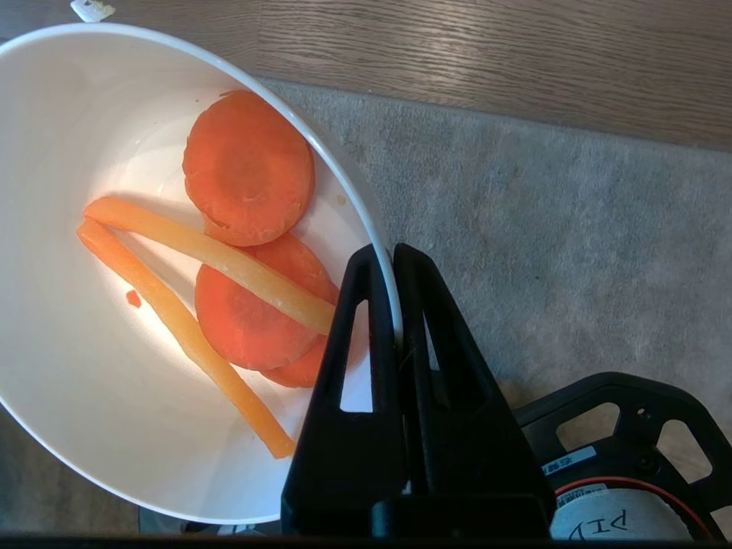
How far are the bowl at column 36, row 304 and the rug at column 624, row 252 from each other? 77.0 centimetres
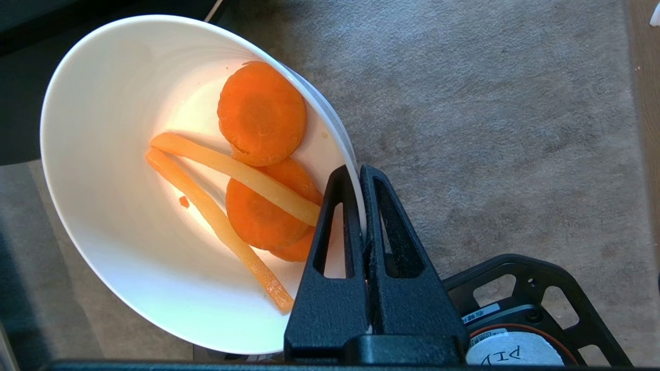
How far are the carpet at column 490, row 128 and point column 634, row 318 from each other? 54.6 centimetres
